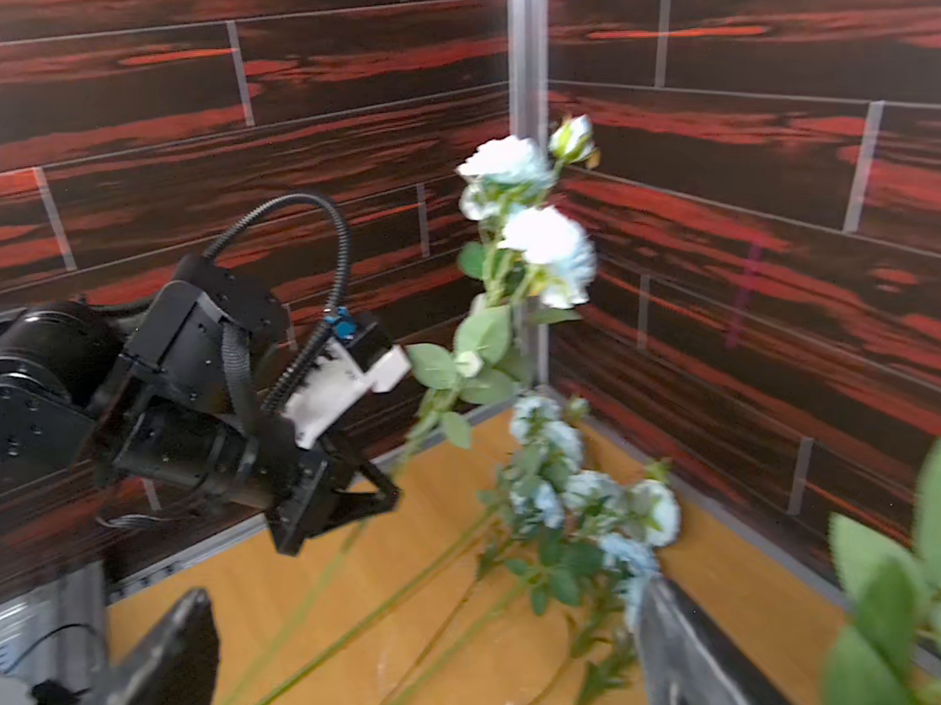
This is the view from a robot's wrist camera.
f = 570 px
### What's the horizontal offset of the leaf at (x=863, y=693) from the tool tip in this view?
7.6 inches to the right, approximately.

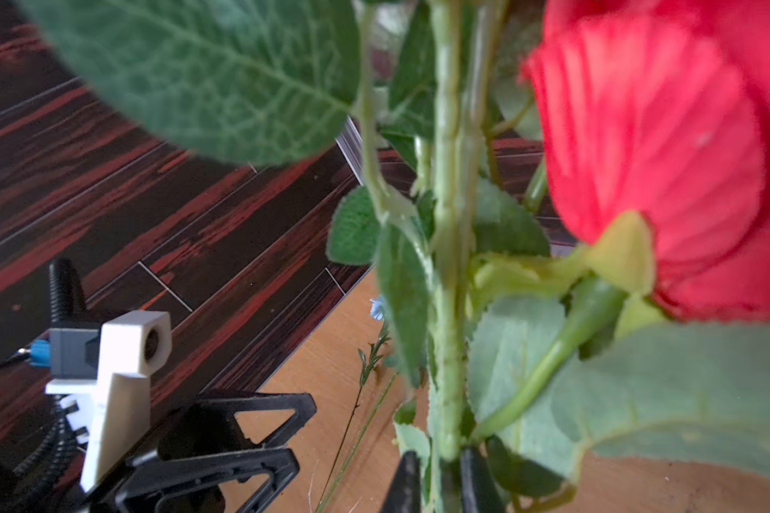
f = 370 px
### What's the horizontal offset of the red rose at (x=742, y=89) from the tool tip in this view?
1.6 inches to the right, approximately.

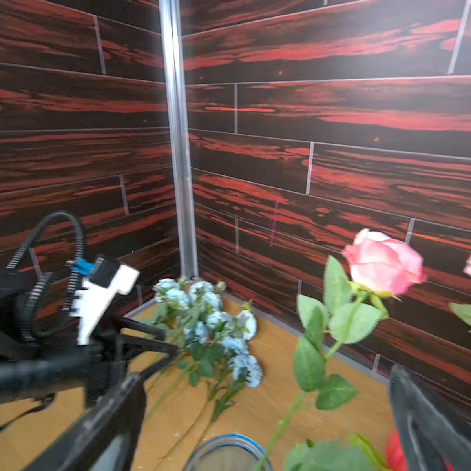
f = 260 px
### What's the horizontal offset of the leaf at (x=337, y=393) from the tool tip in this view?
2.8 inches to the right, approximately.

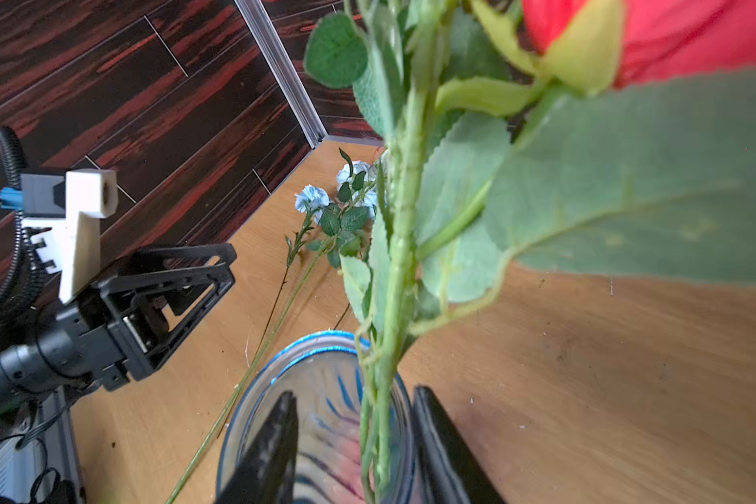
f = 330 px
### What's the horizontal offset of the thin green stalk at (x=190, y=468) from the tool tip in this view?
7.8 inches to the left, approximately.

